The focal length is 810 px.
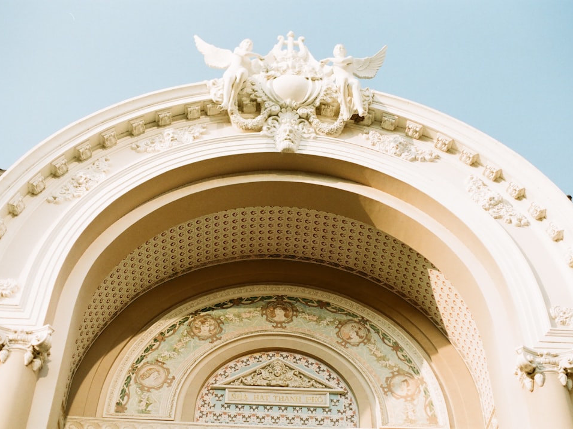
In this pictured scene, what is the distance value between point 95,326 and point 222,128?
3.68m

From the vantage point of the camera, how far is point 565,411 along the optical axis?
9612 millimetres

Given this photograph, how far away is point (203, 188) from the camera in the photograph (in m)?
12.4

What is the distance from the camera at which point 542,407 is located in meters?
9.69

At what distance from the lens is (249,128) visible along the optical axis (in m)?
12.6

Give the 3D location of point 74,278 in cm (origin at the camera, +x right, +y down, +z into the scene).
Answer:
(-291, 88, 1116)

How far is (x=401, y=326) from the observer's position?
1349 cm

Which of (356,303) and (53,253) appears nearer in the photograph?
(53,253)

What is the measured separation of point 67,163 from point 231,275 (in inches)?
137

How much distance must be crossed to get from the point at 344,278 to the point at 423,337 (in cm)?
169

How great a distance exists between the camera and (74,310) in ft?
35.7

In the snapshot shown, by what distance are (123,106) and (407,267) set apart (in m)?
5.13

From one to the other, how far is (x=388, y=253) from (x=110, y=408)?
495 centimetres

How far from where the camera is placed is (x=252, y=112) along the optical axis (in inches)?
509

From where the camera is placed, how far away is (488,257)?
11.3m

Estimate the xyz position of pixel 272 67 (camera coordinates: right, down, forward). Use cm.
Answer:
(-23, -239, 1313)

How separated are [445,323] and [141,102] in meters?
5.92

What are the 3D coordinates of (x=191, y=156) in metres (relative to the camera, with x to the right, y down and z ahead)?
(-1.43, -0.88, 12.27)

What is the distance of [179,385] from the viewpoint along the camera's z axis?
41.5ft

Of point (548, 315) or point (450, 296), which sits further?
point (450, 296)
